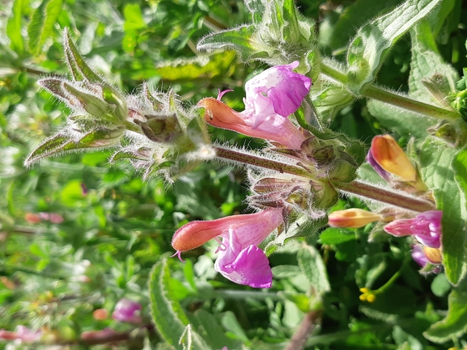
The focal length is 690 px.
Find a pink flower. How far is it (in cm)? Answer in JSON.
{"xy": [265, 107], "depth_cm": 15.3}
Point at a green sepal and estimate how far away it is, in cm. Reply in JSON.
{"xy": [74, 142], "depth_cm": 15.0}
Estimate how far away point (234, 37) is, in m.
0.174
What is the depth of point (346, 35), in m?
0.222
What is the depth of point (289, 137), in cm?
16.7
